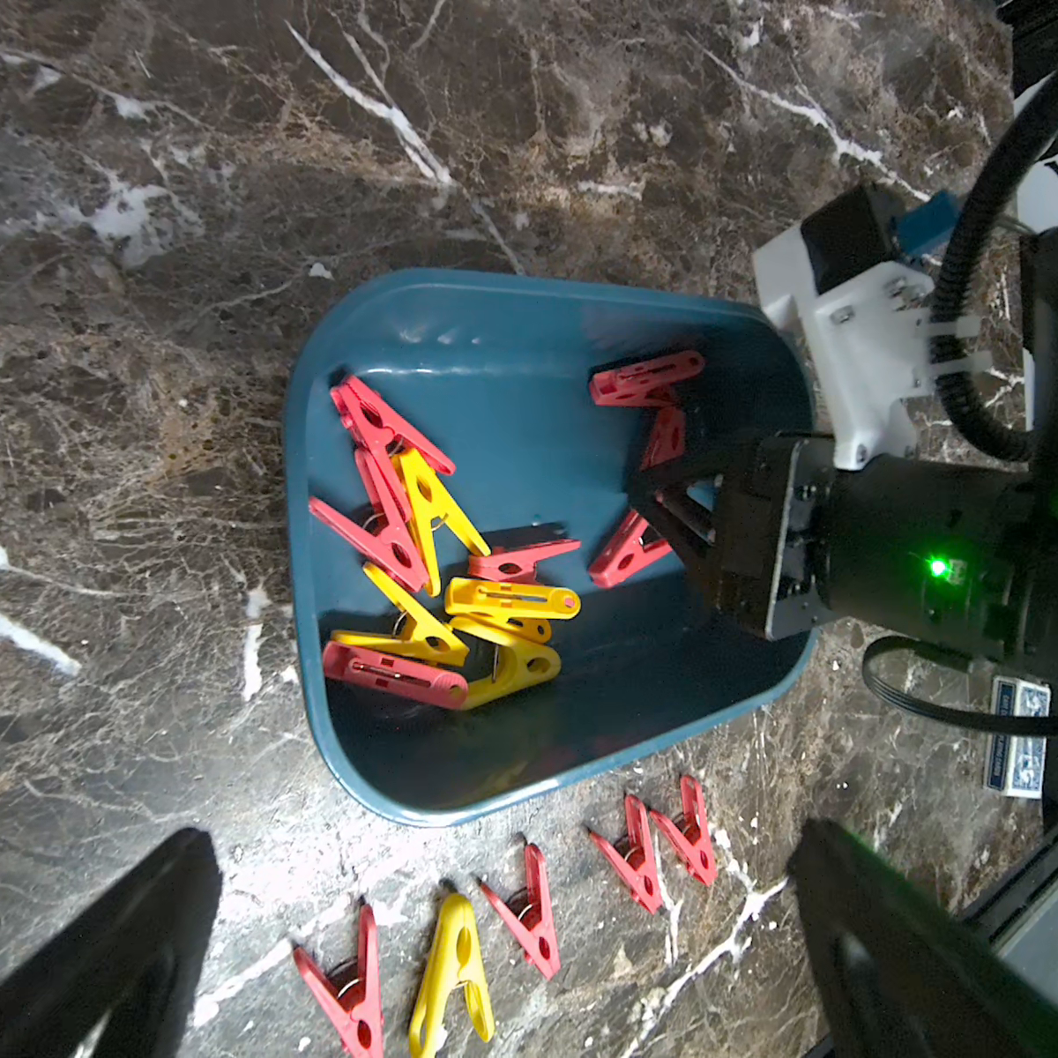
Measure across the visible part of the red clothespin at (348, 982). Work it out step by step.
Real size ≈ 2.7 cm
Opposite edges: (307, 986), (379, 980)
Size in pixels = √((379 − 307)² + (986 − 980)²) = 72 px
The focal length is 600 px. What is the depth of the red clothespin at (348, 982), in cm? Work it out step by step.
Depth = focal length × real size ÷ size in pixels = 600 × 2.7 ÷ 72 = 22.5 cm
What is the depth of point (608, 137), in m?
0.305
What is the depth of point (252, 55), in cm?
22.0
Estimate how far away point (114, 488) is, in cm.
19.9
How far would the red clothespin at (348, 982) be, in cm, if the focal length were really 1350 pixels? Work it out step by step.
Depth = focal length × real size ÷ size in pixels = 1350 × 2.7 ÷ 72 = 50.6 cm
